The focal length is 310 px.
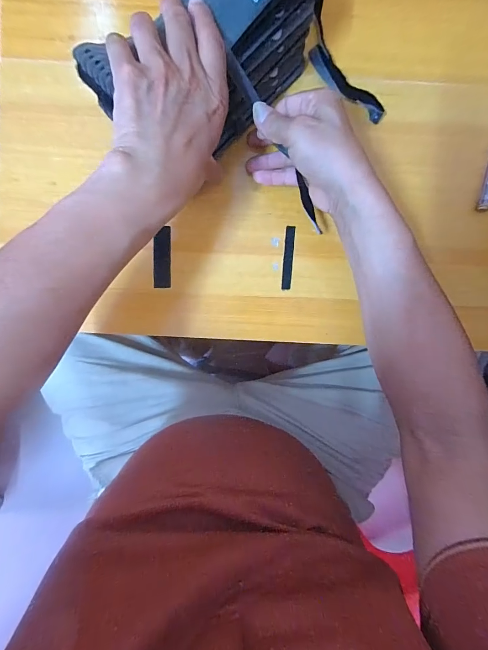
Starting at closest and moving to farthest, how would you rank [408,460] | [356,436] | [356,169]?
[356,169]
[408,460]
[356,436]

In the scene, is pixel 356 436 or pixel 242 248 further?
pixel 356 436

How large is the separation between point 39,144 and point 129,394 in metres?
0.321

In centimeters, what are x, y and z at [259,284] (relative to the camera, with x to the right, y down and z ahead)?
(1.8, -4.7, 36.1)

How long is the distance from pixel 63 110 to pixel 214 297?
0.279m

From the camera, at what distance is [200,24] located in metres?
0.241

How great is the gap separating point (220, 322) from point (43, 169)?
0.267m

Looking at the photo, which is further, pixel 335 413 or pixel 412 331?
pixel 335 413

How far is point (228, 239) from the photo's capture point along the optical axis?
0.355 metres

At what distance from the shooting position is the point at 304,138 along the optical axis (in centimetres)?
25.7

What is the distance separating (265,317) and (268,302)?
1.7cm

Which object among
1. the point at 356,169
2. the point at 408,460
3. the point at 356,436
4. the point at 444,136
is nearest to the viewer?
the point at 356,169

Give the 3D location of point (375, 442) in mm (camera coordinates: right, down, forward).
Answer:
(180, 161, 432)

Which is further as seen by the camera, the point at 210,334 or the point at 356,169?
the point at 210,334

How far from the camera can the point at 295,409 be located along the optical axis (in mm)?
463

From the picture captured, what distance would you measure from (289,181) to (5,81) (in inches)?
13.14

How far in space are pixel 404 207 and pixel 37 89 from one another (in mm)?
436

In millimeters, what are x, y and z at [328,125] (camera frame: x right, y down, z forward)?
(68, -160, 252)

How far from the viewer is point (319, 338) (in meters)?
0.368

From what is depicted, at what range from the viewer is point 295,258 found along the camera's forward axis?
1.180 feet

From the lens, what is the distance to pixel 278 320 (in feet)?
1.197

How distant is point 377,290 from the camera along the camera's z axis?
277mm

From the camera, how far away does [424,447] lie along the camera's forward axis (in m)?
0.279
